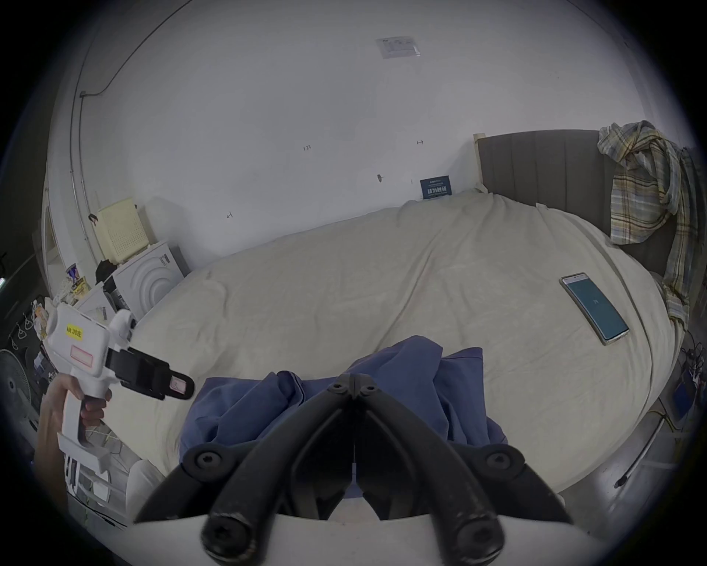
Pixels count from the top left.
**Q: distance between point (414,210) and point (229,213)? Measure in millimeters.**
Just about 1147mm.

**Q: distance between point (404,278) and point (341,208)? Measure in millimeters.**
Just about 859mm.

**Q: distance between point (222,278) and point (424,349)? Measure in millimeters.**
Just about 904mm.

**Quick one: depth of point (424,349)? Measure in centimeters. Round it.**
Maybe 21cm.

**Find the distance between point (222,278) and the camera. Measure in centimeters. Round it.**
Around 82cm.

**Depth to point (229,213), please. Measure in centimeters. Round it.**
119cm from the camera.

